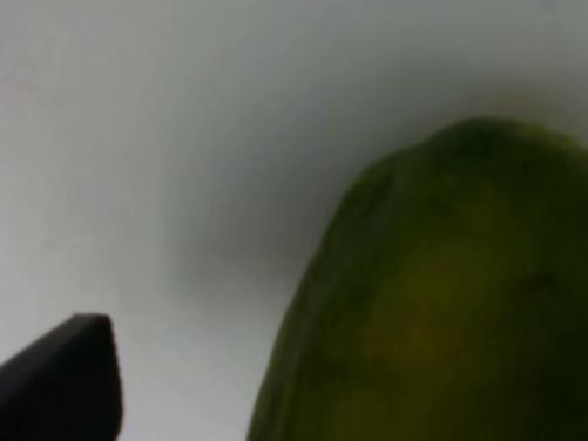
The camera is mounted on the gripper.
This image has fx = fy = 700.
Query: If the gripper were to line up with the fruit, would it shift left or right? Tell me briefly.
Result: Looks like right.
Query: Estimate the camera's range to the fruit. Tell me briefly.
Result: Depth: 9 centimeters.
